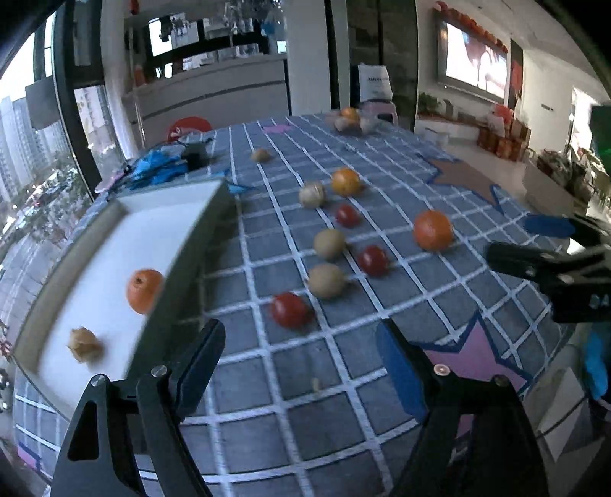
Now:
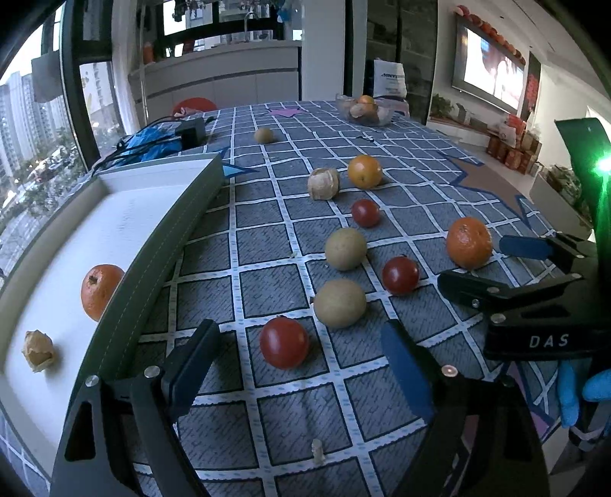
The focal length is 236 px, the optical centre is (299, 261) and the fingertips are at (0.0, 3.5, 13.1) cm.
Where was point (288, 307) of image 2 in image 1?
[289, 287]
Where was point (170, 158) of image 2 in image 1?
[180, 182]
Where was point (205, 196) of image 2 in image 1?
[217, 213]
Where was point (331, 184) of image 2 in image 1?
[317, 196]
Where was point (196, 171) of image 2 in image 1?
[206, 193]
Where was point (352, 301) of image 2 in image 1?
[334, 279]
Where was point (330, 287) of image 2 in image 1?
[318, 271]
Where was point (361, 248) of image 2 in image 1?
[341, 243]
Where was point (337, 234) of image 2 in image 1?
[322, 234]
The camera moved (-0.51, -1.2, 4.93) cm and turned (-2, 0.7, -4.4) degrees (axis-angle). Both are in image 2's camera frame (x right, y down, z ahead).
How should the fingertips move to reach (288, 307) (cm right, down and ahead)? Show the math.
Same point in image 1: (289, 287)
Lens distortion: small
With the camera's turn undone = (289, 287) rotated by (2, -0.7, 4.4) degrees = (285, 278)
Disparity in y = 278 − 307 = -29 px
Pixels from centre = 278 − 261 = 17 px
Depth = (focal length × move down − pixels from centre × move ahead) ÷ disparity = (236 × (-1.2) − 17 × 4.93) ÷ (-29) = (-283.2 − 83.81) ÷ (-29) = -367.01 ÷ (-29) = 12.7 cm
Right of the camera = (x − centre x) × depth ÷ focal length = (288 − 299) × 12.7 ÷ 236 = -0.6 cm
Down from the camera = (y − centre y) × depth ÷ focal length = (307 − 261) × 12.7 ÷ 236 = 2.5 cm
Offset = (right, down, depth) − fingertips = (-0.6, 2.5, 12.7) − (0.0, 3.5, 13.1) = (-0.6, -1.0, -0.4) cm
Would the fingertips close on that exact spot? maybe
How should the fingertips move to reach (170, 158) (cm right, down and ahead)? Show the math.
Same point in image 1: (180, 182)
Lens distortion: too large to triangulate
Depth by eye ≈ 21.3 cm
Right of the camera ≈ -14.3 cm
Down from the camera ≈ -11.3 cm
Offset = (right, down, depth) − fingertips = (-14.3, -11.3, 21.3) − (0.0, 3.5, 13.1) = (-14.3, -14.8, 8.2) cm
Would the fingertips close on that exact spot? no
